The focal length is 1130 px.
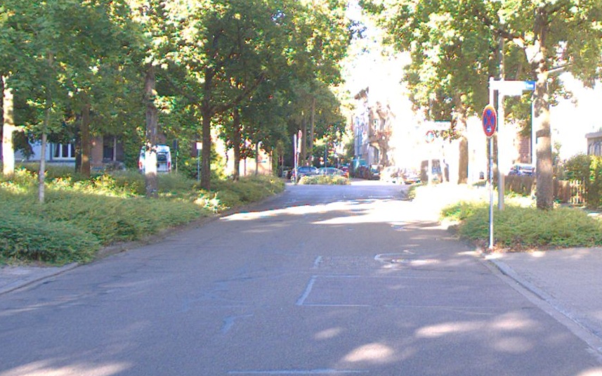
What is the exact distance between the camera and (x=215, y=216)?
36280mm

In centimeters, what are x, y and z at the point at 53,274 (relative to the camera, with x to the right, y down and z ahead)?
(-377, 126, 1768)

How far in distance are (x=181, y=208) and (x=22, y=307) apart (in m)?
18.3

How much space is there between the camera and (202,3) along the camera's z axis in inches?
1273

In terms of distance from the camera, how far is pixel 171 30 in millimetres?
34704

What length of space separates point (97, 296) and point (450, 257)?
7.82 meters

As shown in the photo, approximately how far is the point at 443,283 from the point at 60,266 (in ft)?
22.0

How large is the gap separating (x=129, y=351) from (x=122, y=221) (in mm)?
14309

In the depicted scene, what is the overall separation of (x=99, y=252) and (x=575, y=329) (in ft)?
38.1

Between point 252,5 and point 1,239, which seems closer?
point 1,239

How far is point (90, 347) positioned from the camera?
1011 centimetres

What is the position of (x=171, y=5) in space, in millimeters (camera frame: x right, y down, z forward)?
(-3566, -4805, 31675)

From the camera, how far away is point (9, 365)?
927 cm

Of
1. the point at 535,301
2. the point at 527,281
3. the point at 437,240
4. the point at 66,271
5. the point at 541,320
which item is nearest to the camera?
the point at 541,320

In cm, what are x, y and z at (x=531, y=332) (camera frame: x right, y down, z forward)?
(219, 131, 1070)

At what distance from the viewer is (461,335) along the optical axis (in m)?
10.5

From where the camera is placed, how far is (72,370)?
29.8ft

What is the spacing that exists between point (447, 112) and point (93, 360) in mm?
48649

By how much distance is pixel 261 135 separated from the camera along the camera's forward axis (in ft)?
188

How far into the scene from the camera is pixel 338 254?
20594 mm

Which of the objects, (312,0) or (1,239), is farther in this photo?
(312,0)

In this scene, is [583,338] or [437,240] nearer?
[583,338]

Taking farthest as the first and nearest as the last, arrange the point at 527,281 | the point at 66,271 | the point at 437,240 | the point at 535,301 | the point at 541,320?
the point at 437,240 → the point at 66,271 → the point at 527,281 → the point at 535,301 → the point at 541,320
